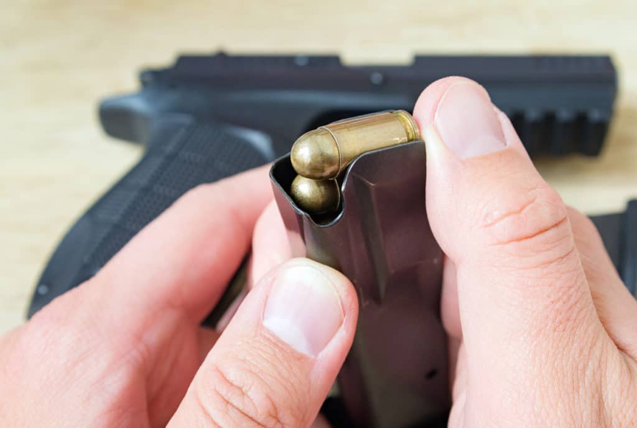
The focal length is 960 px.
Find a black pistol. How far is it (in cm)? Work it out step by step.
Position in the image: (287, 107)
Edges: (50, 259), (608, 58)
Size in the image = sqrt((608 - 50)**2 + (259 - 58)**2) = 593 px
Physical size ~ 19.0 cm
Distance from the camera = focal length * physical size / size in the image = 960 * 19.0 / 593 = 30.8 cm
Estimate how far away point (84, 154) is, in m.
0.345
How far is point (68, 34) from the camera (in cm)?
39.5
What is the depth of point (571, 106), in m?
0.297
